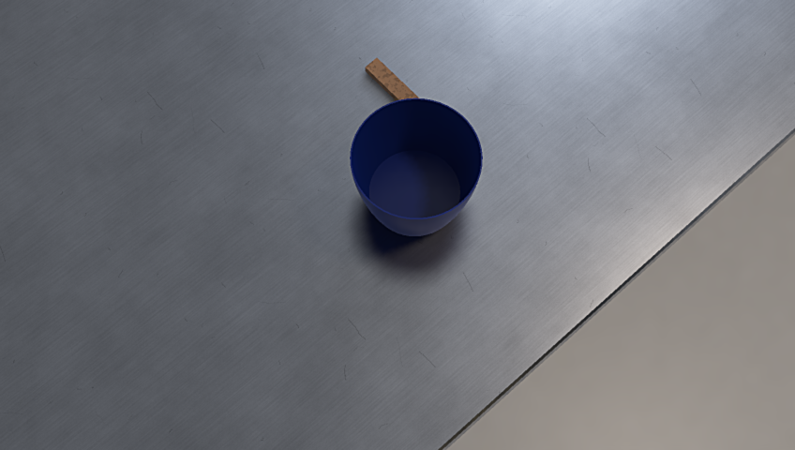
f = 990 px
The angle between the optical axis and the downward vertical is 20°.
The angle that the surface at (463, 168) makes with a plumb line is 13°.
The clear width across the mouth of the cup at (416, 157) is 9.0 centimeters.
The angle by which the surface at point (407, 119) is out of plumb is 9°.
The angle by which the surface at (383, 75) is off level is 1°.
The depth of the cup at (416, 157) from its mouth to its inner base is 6.3 centimeters.
